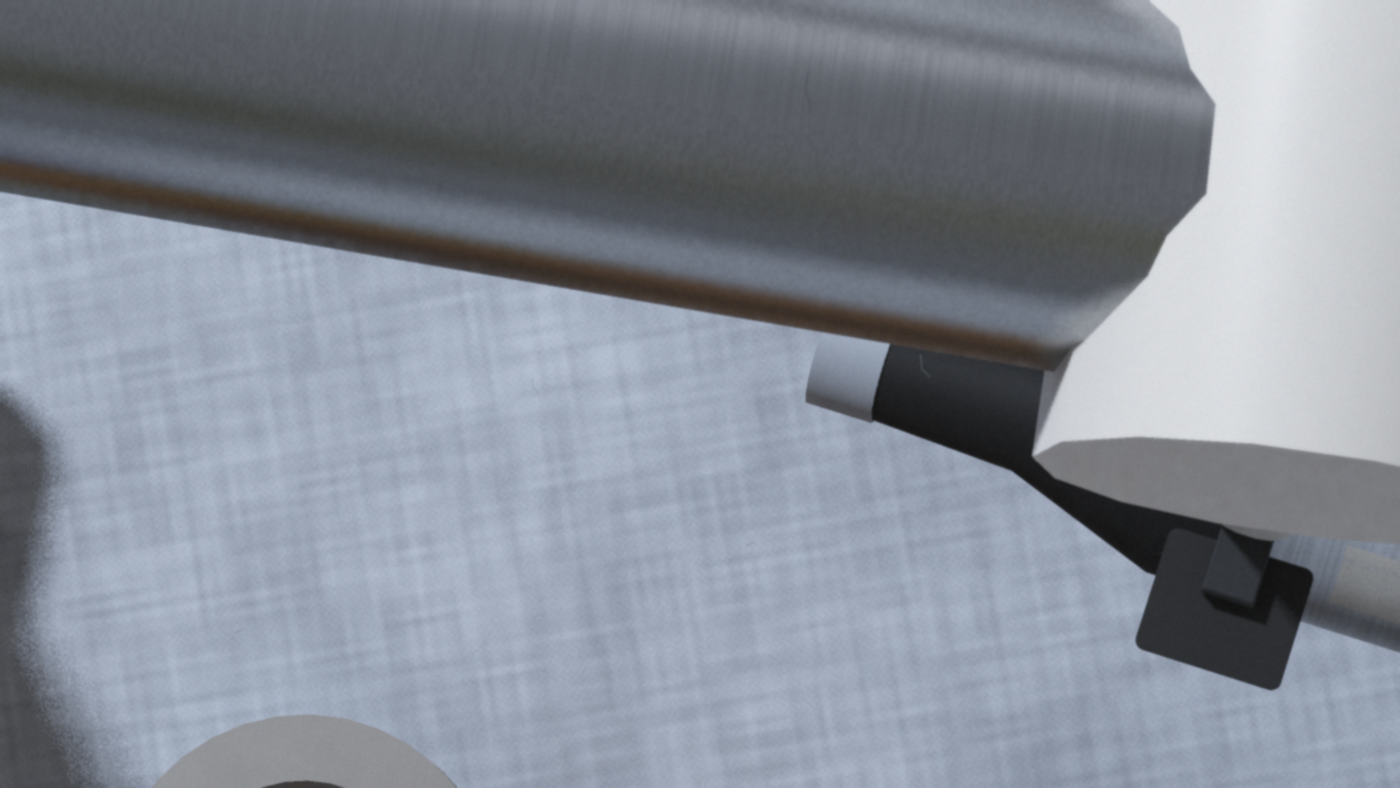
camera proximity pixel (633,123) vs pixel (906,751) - pixel (633,123)
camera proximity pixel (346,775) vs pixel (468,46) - pixel (468,46)
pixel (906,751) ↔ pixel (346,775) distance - 6.5 inches
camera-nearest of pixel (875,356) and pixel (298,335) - pixel (875,356)
